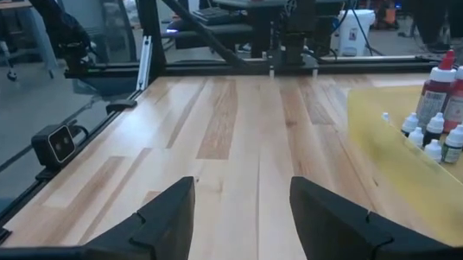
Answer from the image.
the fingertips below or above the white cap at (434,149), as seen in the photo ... below
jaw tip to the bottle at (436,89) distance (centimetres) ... 41.1
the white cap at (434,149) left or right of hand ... right
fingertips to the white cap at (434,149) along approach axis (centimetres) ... 22.6
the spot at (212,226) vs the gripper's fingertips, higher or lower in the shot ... lower
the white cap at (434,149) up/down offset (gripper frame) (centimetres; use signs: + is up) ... -7.8
